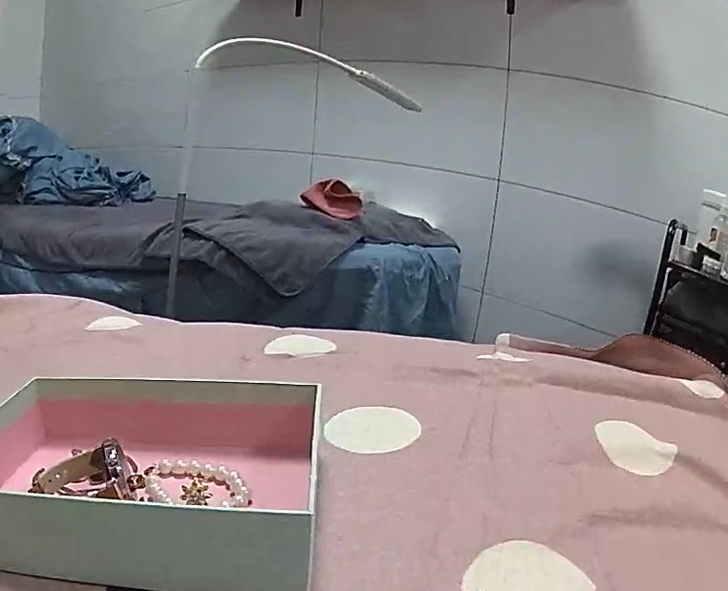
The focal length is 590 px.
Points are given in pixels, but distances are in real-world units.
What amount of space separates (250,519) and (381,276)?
86.0cm

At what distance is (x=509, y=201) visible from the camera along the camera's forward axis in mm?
1466

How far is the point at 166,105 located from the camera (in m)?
2.09

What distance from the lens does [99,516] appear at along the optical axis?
214mm

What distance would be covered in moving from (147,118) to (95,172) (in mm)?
476

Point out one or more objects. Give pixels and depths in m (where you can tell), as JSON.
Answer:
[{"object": "watch", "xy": [112, 464], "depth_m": 0.275}, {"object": "pearl bracelet", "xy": [212, 483]}]

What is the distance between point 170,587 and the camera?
224 millimetres

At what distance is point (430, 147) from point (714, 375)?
3.816 feet

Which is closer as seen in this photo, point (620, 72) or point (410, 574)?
point (410, 574)

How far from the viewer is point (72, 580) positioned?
0.727 feet

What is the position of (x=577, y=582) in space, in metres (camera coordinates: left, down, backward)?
(-0.112, 0.130, -0.250)

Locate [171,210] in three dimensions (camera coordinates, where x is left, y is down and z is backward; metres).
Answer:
(0.550, -0.265, -1.660)

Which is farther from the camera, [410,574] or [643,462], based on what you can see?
[643,462]

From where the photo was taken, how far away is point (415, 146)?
1.59 metres

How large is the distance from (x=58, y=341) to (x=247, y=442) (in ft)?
0.94

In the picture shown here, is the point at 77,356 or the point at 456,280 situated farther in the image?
the point at 456,280

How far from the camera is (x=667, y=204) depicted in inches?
48.95

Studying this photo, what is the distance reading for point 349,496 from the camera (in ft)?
1.06
